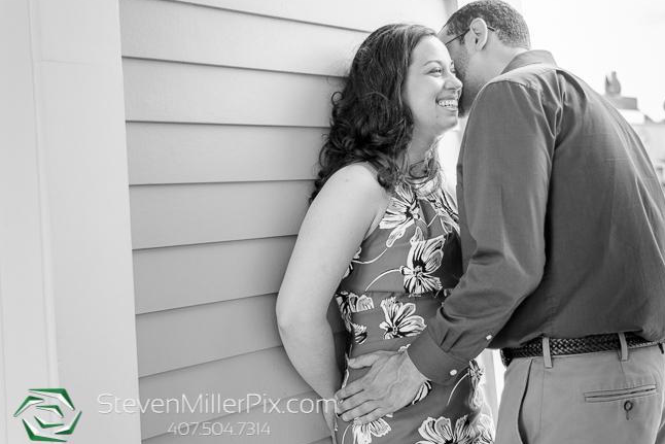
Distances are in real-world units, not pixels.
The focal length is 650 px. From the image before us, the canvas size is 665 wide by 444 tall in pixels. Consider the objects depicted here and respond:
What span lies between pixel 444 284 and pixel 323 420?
1.73ft

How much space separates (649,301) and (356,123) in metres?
0.85

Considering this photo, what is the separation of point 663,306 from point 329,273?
30.0 inches

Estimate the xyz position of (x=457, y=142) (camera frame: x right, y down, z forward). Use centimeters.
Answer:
(43, -27, 221)

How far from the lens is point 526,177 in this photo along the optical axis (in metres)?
1.39

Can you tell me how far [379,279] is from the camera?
1.65 meters

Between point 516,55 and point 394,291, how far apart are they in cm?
75

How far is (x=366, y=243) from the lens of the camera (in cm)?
167

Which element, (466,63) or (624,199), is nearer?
(624,199)

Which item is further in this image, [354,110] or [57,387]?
[354,110]

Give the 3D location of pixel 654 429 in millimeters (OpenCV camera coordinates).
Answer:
(712, 458, 1426)

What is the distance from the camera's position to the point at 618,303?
1.41 m

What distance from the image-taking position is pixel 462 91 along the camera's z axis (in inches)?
74.0

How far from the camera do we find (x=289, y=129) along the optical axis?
5.79ft

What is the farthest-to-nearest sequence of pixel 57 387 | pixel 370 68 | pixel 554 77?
pixel 370 68 > pixel 554 77 > pixel 57 387

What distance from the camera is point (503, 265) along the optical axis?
54.0 inches

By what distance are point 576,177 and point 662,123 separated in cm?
1872

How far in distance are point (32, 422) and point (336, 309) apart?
0.84 m

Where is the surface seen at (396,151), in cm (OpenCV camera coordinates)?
(18, -19, 178)

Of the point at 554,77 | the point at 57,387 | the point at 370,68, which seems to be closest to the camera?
the point at 57,387

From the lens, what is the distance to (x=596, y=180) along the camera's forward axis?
4.74 feet

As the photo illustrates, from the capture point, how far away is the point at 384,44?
1800mm

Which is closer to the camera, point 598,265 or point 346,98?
point 598,265
